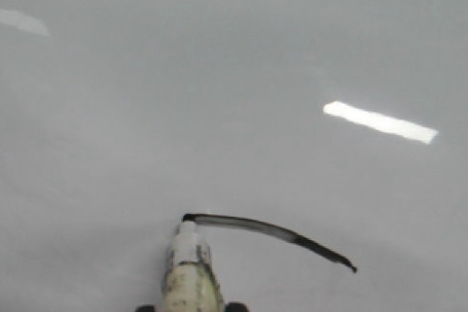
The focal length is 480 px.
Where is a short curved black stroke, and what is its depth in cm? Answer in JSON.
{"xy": [270, 229], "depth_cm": 17.7}
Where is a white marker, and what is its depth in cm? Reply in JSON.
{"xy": [193, 281], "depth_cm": 13.0}
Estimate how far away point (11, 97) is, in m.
0.182
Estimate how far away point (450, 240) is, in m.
0.167
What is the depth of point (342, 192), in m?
0.169
